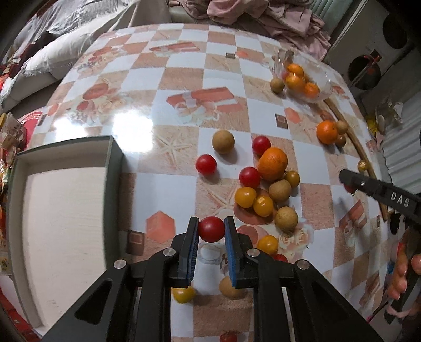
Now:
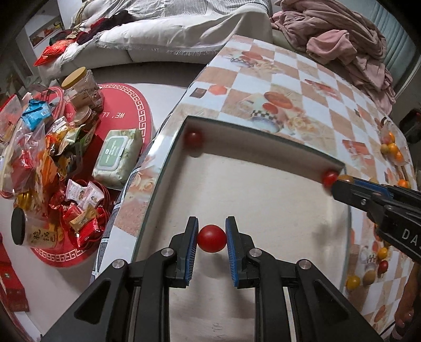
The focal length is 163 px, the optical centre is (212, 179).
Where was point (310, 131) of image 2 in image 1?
[115, 110]
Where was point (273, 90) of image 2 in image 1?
[96, 84]
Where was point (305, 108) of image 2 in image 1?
[123, 84]
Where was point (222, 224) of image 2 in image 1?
[38, 225]
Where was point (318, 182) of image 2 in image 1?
[103, 169]
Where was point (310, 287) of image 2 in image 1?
on the gripper
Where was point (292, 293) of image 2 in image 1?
on the gripper
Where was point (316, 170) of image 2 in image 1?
[101, 155]
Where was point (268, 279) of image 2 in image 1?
on the gripper
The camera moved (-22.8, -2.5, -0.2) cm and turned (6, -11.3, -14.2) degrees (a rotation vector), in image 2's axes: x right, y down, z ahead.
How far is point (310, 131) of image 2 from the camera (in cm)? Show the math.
Match in image 1: (115, 110)
Lens distortion: too large to triangulate
Estimated depth ≈ 21.7 cm
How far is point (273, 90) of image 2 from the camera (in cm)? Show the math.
Match in image 1: (96, 84)
Lens distortion: too large to triangulate
Estimated depth ≈ 24.8 cm
